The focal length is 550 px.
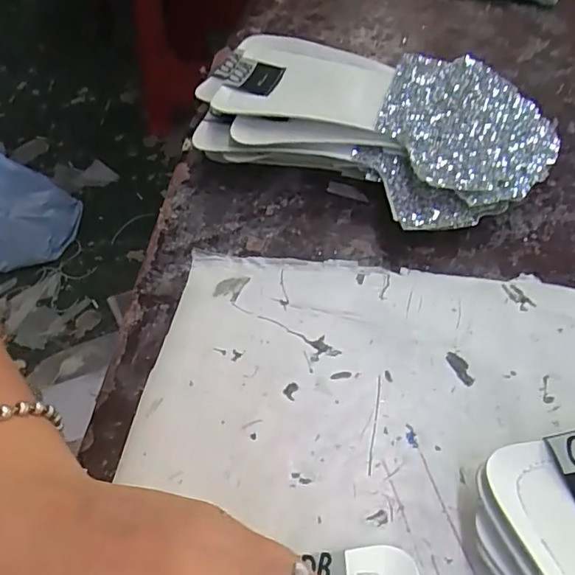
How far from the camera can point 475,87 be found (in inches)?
13.41

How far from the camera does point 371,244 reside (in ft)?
1.03

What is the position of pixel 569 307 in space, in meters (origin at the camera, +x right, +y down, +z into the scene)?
(0.131, 0.009, 0.254)

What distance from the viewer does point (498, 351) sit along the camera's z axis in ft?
0.79

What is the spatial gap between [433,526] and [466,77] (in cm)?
27.1

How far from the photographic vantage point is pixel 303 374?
0.793 ft

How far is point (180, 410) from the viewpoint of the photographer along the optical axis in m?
0.23

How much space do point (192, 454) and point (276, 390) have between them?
44 mm

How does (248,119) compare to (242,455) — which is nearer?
(242,455)

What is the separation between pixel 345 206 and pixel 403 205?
44 millimetres

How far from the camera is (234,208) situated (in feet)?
1.10

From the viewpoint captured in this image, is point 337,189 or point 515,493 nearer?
point 515,493

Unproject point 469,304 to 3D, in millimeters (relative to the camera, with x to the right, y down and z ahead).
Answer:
(86, 8, 259)

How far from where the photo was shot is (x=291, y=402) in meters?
0.23

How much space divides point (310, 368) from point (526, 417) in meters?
0.09

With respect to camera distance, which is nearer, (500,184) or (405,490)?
(405,490)

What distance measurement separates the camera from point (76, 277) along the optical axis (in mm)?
1229

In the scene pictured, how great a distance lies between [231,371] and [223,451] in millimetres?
37

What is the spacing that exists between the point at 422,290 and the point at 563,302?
2.56 inches

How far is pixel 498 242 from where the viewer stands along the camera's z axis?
313mm

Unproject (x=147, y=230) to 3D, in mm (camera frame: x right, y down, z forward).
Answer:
(-344, -141, 1347)

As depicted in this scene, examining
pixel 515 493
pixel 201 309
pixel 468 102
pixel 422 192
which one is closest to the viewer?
pixel 515 493

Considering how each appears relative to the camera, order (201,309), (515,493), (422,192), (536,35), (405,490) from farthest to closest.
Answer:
(536,35) > (422,192) > (201,309) > (405,490) > (515,493)
